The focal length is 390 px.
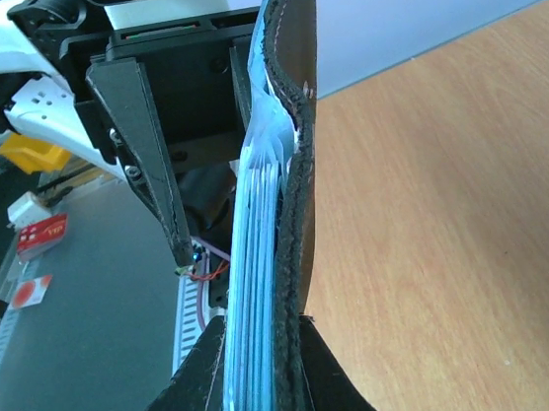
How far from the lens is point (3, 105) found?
401mm

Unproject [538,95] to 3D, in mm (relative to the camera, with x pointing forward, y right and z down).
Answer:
(471, 315, -132)

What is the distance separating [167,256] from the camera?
569 mm

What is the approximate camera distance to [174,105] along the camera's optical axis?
0.546 feet

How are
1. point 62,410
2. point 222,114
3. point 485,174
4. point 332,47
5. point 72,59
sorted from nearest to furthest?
point 72,59, point 222,114, point 485,174, point 62,410, point 332,47

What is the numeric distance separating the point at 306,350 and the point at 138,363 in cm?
47.0

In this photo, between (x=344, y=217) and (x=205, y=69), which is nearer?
(x=205, y=69)

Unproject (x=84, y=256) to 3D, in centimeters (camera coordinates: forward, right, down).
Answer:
(65.9, -33.0, 8.9)

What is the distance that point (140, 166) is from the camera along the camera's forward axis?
127 mm

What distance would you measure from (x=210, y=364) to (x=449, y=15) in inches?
28.92

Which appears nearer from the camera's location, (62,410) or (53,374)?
(62,410)

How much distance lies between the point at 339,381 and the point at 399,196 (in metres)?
0.43

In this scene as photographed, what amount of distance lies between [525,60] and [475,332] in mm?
374

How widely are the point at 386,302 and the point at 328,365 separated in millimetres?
352

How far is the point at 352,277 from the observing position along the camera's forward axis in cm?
43.0

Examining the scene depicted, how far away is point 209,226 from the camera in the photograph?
0.45 m

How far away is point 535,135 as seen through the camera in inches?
17.32

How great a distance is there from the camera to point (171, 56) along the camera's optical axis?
5.90 inches

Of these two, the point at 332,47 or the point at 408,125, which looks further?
the point at 332,47

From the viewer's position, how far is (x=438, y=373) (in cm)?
34.1

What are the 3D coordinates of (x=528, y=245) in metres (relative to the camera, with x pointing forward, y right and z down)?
(0.373, 0.238, 0.038)

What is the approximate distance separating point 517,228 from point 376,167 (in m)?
0.18

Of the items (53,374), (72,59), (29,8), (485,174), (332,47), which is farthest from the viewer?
(332,47)
